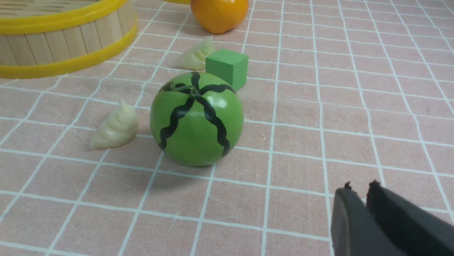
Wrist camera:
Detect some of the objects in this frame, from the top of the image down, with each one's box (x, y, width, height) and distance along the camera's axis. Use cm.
yellow round basket: [0, 0, 137, 79], 33.8 cm
white toy dumpling: [175, 36, 41, 35], 39.2 cm
green cube: [206, 49, 42, 42], 33.1 cm
green toy watermelon: [150, 72, 94, 94], 22.7 cm
white toy dumpling: [89, 99, 50, 51], 28.6 cm

